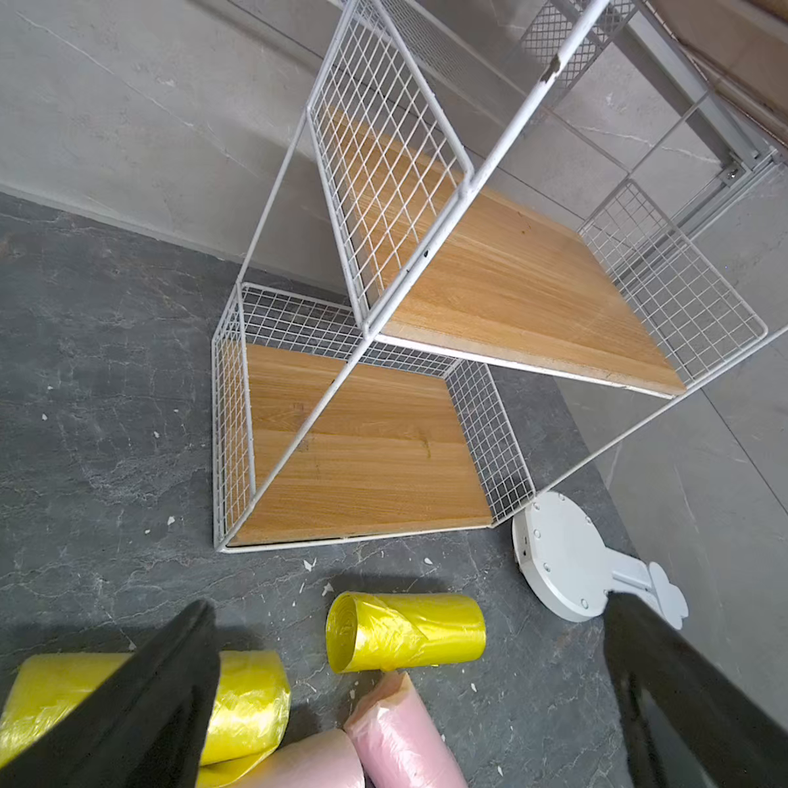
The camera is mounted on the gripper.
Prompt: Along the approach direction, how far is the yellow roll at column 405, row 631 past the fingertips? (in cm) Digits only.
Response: 15.2

